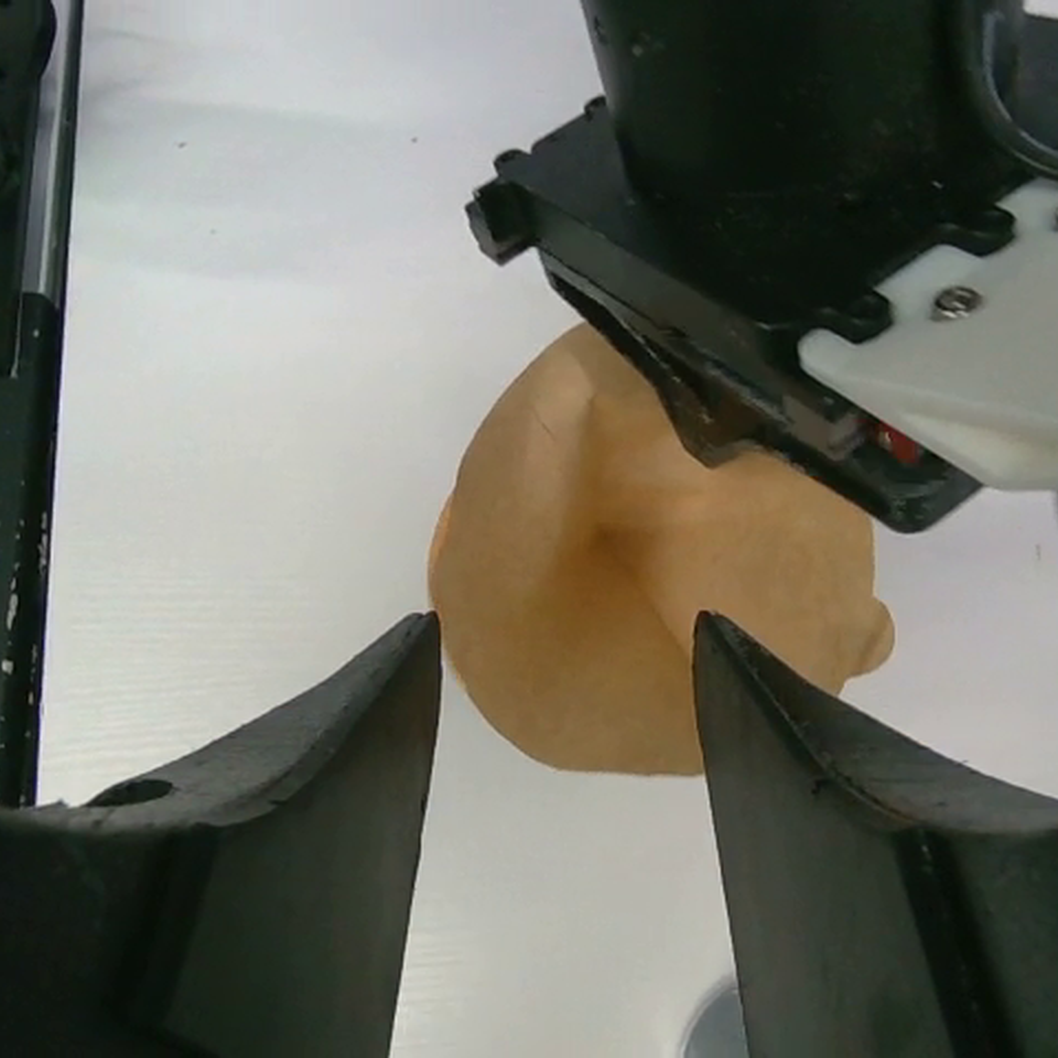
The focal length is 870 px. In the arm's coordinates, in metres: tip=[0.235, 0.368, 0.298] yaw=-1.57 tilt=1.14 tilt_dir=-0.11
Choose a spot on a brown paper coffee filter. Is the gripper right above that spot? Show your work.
Brown paper coffee filter: pixel (629, 552)
Going straight down, the gripper lands at: (503, 667)
Gap right in the image ~ 0.039 m
Gap up in the image ~ 0.035 m
Image right, in the arm's axes = (cos(yaw), sin(yaw)) = (cos(-1.57), sin(-1.57)) = (0.001, -1.000)
Image up, in the arm's axes = (-sin(yaw), cos(yaw)) = (1.000, 0.001)
Move = gap right * image right + gap up * image up = 0.039 * (0.001, -1.000) + 0.035 * (1.000, 0.001) = (0.035, -0.039) m
Target = tip + move = (0.235, 0.368) + (0.035, -0.039) = (0.270, 0.329) m
Distance to move = sqrt(0.035**2 + (-0.039)**2) = 0.052 m
Lined up (within 0.02 m)? 0.052 >= 0.02, so no
